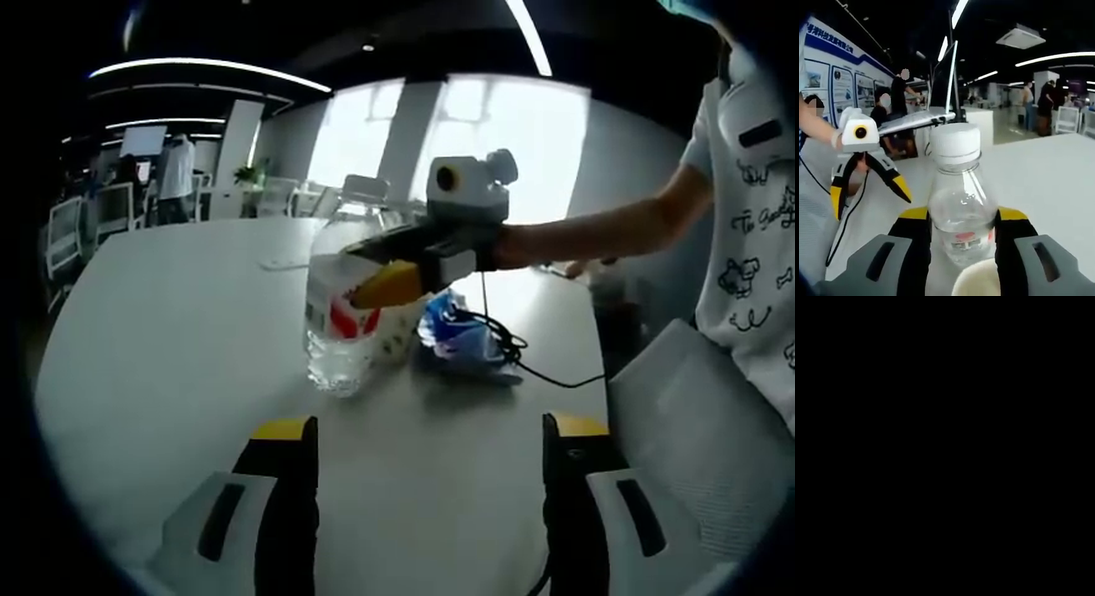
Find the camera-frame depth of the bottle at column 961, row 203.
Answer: around 7.7 centimeters
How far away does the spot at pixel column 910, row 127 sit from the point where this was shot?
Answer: around 35.7 centimeters
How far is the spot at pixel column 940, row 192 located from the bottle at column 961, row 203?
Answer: around 1.5 centimeters
